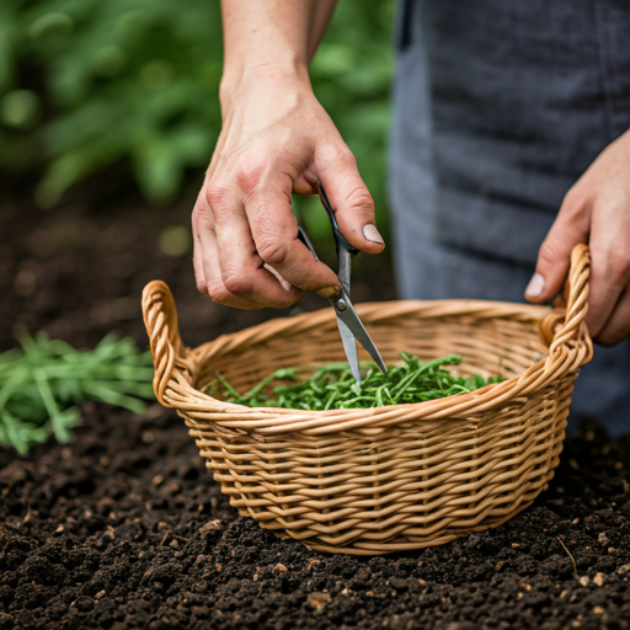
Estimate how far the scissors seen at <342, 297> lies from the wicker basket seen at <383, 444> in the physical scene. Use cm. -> 10.9 cm
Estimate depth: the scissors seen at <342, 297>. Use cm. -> 62.4 cm
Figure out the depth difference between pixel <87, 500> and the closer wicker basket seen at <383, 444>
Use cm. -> 17.1 cm
